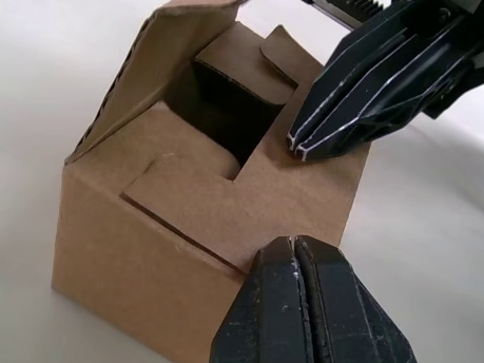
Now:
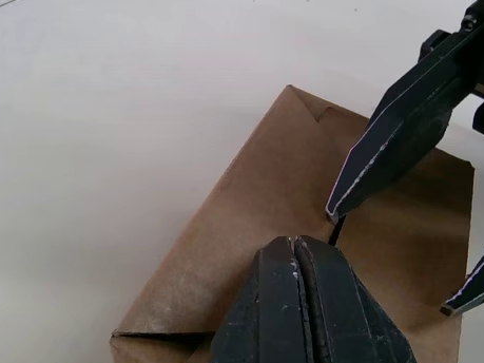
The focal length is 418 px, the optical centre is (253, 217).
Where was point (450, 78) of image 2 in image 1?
moved
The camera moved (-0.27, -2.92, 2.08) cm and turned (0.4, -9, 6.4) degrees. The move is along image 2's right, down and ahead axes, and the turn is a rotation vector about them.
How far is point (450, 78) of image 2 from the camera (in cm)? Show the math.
Same point in image 1: it moved, so can't triangulate
Estimated depth: about 12.3 cm
